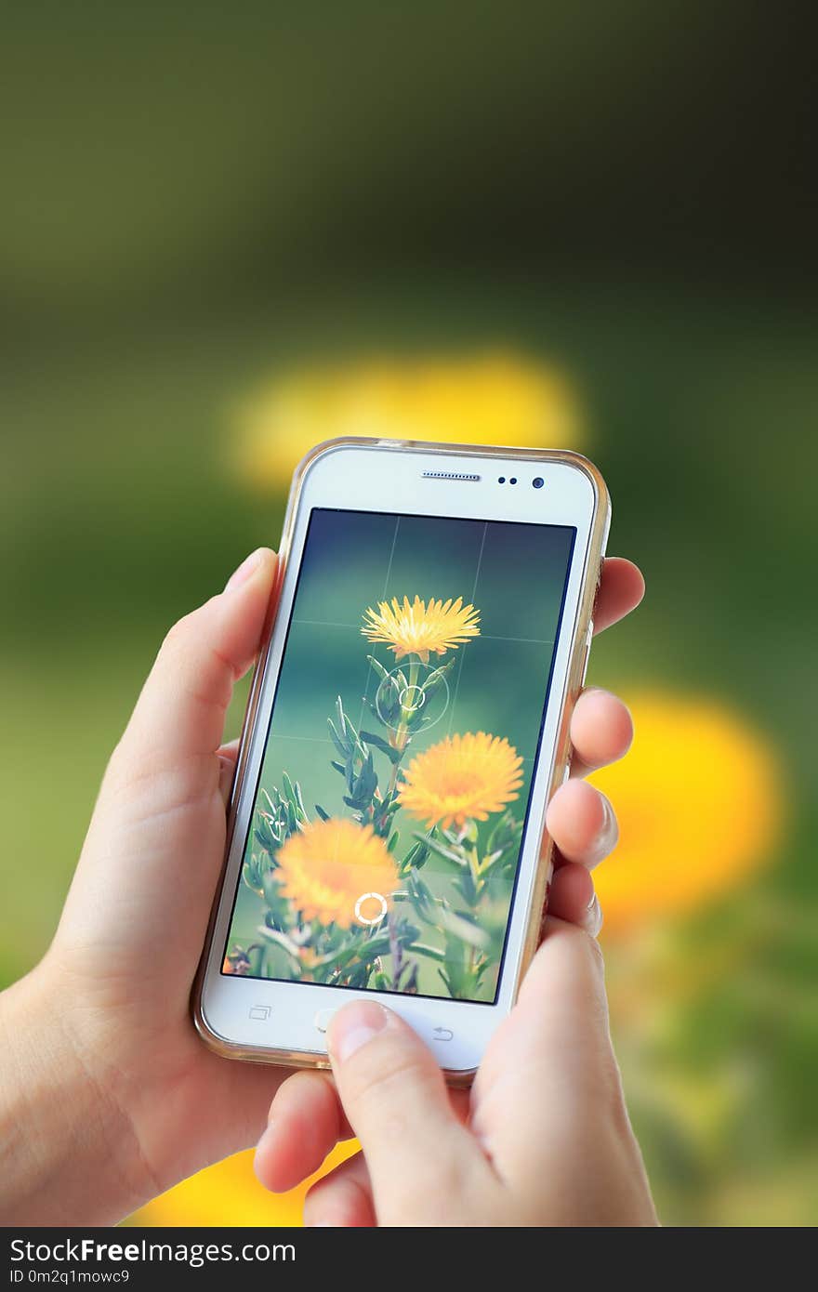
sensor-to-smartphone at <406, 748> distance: 38.2 centimetres.
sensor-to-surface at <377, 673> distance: 39.0 centimetres.
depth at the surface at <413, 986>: 36.2 centimetres.
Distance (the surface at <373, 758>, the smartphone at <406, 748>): 0.8 centimetres.
